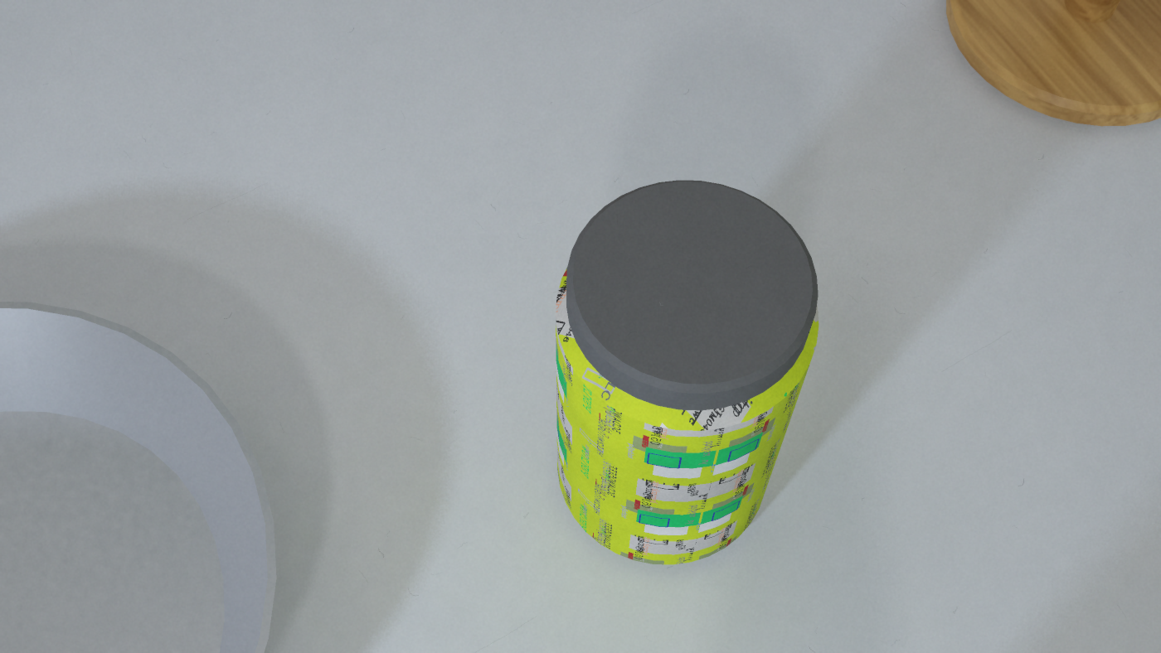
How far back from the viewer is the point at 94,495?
1.627 feet

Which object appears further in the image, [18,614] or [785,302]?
[18,614]

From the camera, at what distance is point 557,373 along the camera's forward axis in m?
0.424

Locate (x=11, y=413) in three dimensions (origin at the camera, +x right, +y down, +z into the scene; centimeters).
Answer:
(-22.9, 3.5, 51.3)

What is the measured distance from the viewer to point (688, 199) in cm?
39.8

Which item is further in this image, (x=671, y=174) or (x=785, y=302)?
(x=671, y=174)

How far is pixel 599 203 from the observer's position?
0.573 m

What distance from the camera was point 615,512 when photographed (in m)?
0.451

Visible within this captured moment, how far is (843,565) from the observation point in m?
0.489

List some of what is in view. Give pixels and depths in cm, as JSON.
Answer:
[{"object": "jar", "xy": [679, 366], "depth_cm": 36.9}]

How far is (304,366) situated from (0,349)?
11.7cm

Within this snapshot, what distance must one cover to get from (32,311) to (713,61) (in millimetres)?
326

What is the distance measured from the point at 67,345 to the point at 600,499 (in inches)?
8.60

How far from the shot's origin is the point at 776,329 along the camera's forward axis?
37.5cm

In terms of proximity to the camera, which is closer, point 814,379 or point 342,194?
point 814,379

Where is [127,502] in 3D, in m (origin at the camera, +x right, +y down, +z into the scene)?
(-0.176, 0.068, 0.495)

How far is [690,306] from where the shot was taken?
37.9 cm

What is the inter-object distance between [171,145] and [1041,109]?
1.327 feet
